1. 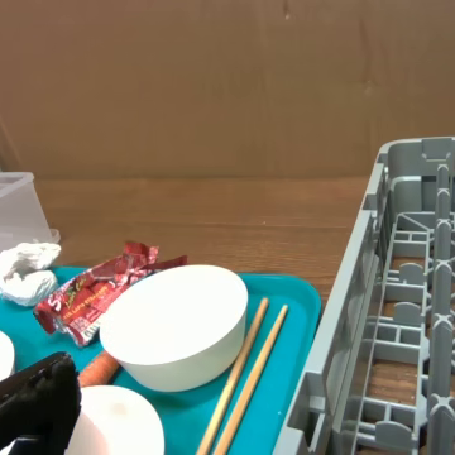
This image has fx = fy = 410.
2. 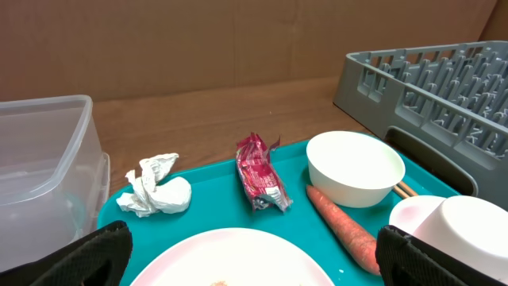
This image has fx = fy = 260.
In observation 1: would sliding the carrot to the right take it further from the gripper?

no

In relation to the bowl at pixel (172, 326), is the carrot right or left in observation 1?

left

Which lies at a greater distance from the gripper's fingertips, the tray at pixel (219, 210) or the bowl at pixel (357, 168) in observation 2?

the bowl

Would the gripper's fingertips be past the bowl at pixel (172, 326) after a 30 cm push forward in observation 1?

yes

